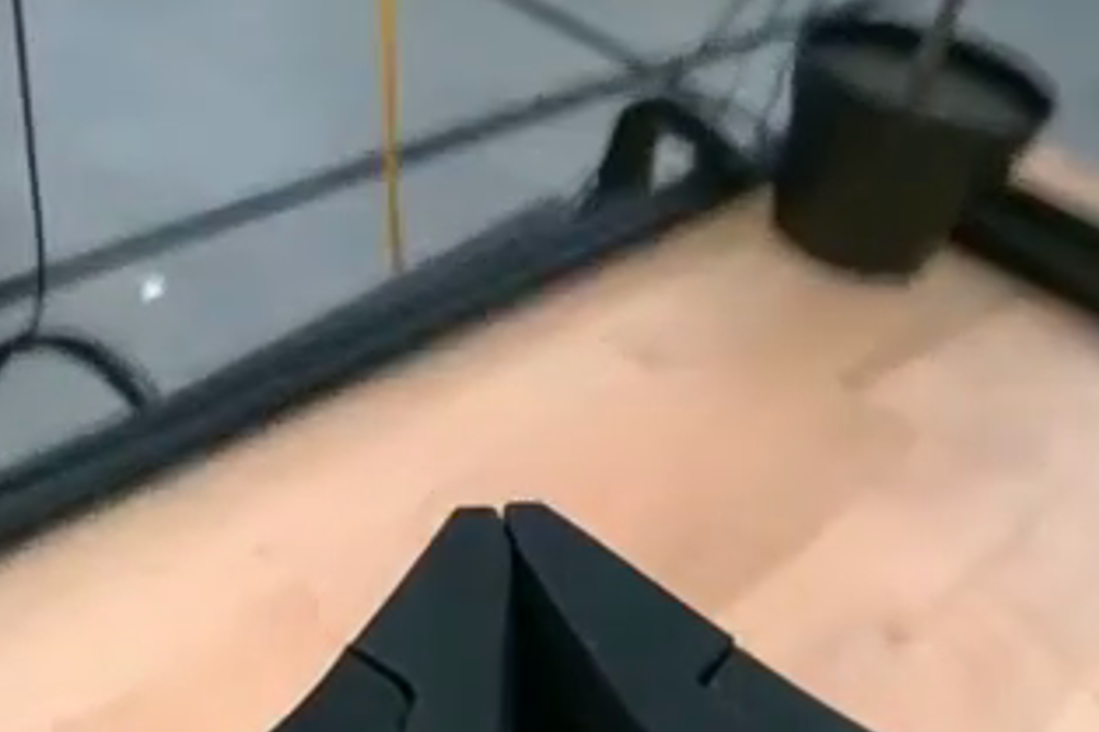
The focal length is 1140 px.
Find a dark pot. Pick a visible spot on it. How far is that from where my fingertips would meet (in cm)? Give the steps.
Where the fingertips would meet: pixel (488, 546), depth ≈ 11.0 cm
Dark pot: pixel (908, 134), depth ≈ 51.3 cm
Ahead = object depth − fingertip depth = 51.3 − 11.0 = 40.3 cm
Right of the fingertips ≈ 22.9 cm
Down from the fingertips ≈ -11.6 cm
Total distance = √(ahead² + right² + down²) = √(40.3² + 22.9² + (-11.6)²) = 47.8 cm
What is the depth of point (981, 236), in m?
0.603
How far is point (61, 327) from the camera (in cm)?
181.2
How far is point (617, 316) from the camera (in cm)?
52.1
